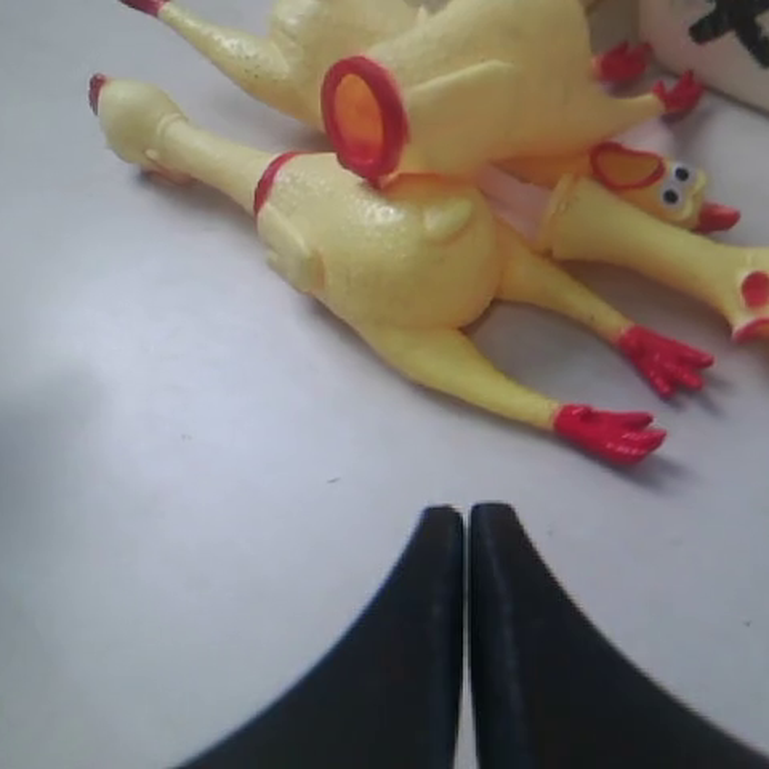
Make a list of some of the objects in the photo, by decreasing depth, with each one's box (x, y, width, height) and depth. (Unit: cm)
yellow rubber chicken: [500, 141, 240, 93], 36.4 cm
yellow rubber chicken: [90, 75, 621, 388], 32.9 cm
yellow rubber chicken: [120, 0, 582, 184], 30.3 cm

